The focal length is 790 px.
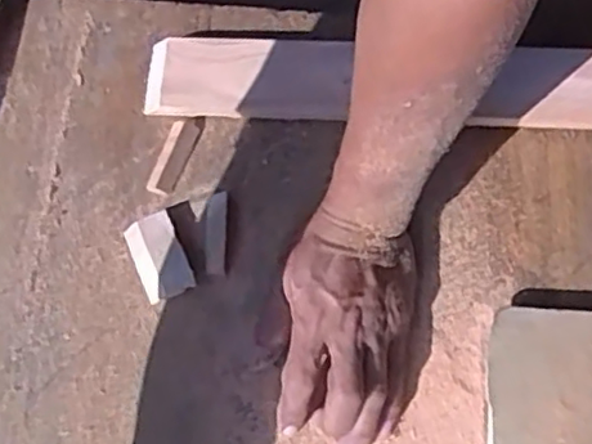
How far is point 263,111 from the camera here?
595 millimetres

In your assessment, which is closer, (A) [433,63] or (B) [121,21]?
(A) [433,63]

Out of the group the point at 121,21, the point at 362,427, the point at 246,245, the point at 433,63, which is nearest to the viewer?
the point at 433,63

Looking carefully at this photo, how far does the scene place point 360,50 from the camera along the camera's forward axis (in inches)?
16.58

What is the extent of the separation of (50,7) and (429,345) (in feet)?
1.305

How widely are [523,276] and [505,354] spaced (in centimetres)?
6.5

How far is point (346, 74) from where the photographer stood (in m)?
0.591

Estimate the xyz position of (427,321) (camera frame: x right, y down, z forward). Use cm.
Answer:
(9.0, 6.8, 54.2)

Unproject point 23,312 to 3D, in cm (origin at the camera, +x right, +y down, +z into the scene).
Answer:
(-18.6, 6.1, 54.4)

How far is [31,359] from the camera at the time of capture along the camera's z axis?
1.750 feet

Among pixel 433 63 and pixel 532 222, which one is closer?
pixel 433 63

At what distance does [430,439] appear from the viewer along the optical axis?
515mm

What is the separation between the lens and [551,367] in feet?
1.671

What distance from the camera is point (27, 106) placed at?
1.971ft

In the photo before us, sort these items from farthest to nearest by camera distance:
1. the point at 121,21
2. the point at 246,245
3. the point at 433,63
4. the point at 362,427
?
1. the point at 121,21
2. the point at 246,245
3. the point at 362,427
4. the point at 433,63

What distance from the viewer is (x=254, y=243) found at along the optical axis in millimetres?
561

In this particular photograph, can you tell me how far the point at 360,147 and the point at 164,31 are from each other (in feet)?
0.803

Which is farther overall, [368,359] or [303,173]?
[303,173]

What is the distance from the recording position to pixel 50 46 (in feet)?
2.031

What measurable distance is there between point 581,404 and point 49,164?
403 millimetres

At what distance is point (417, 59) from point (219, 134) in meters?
0.241

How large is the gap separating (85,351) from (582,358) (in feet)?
1.073

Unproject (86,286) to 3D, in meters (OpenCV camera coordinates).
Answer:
(-0.145, 0.044, 0.550)
